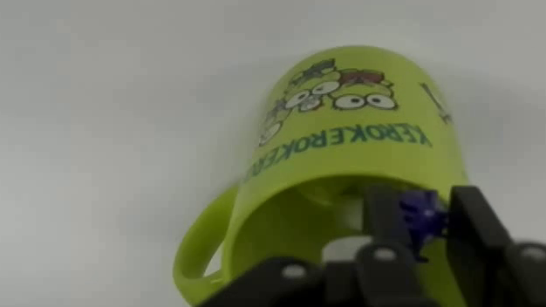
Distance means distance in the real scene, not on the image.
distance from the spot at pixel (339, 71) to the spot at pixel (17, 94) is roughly 14.9cm
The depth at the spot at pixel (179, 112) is 29.2cm.
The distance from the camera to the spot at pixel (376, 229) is 14.2cm.
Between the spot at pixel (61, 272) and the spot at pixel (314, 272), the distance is 26.8cm.
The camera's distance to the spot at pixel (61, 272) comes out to 35.6cm.
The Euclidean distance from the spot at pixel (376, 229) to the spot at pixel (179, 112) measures 16.8cm.
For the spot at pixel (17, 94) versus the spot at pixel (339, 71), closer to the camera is the spot at pixel (339, 71).
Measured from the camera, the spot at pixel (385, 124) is 21.1cm away.
